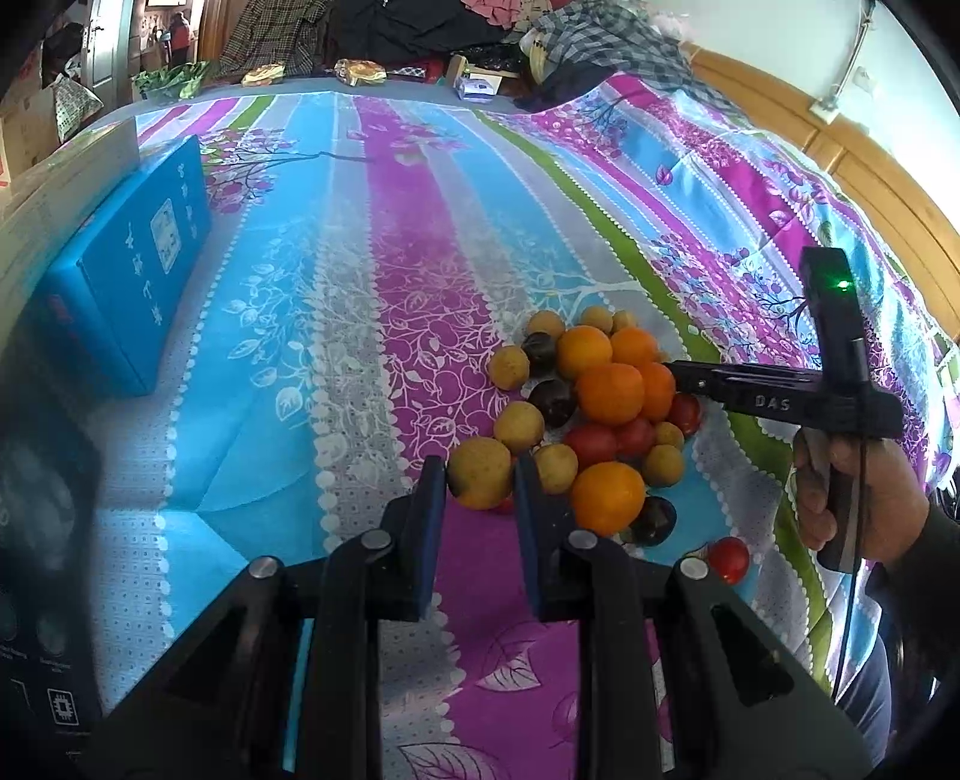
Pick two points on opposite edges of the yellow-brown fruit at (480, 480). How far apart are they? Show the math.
Actual size ≈ 2.6 cm
Edges: (480, 437), (480, 510)
Apparent size = 510 − 437 = 73 px
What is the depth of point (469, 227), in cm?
30.6
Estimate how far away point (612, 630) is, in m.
0.047
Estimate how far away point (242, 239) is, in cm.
21.7
